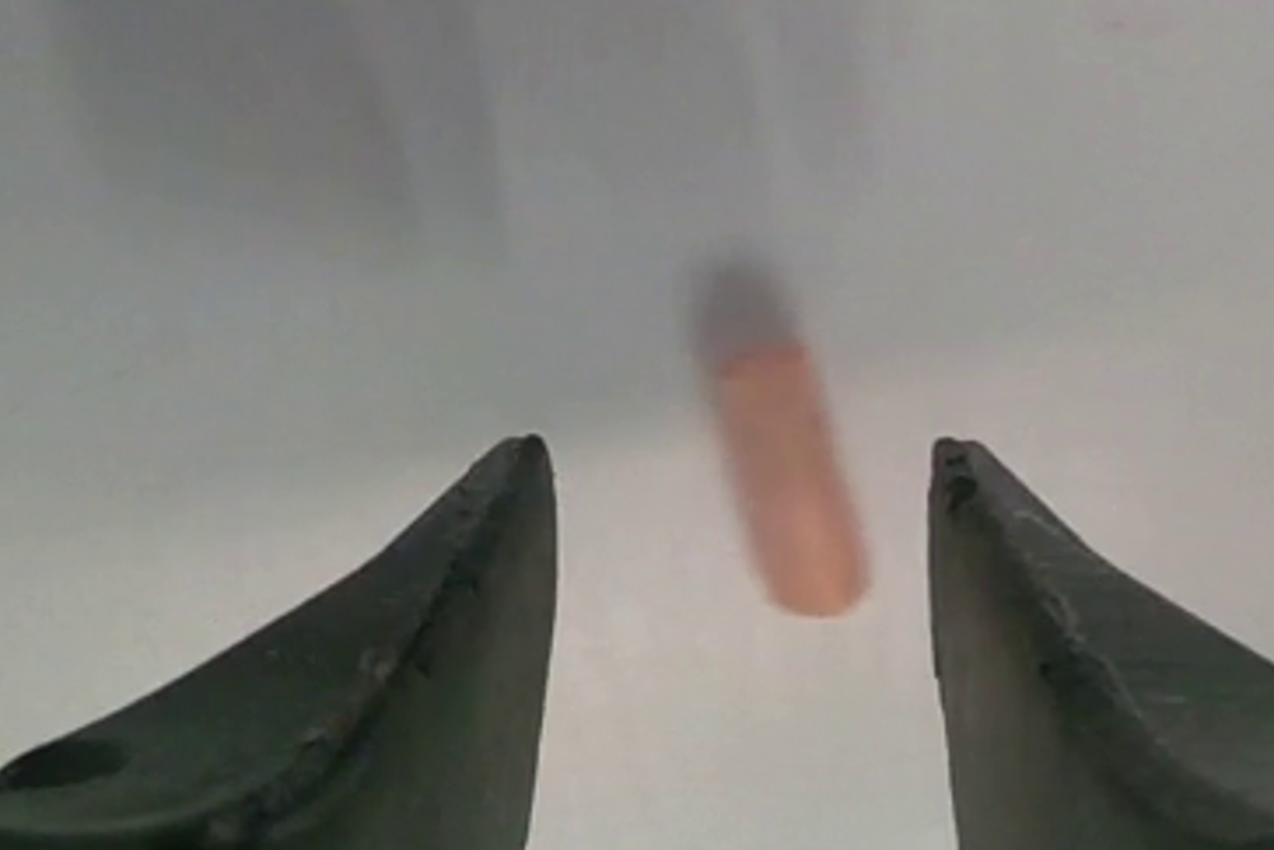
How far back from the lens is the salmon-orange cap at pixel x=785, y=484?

18.0 centimetres

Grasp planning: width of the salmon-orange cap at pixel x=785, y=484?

1.4 centimetres

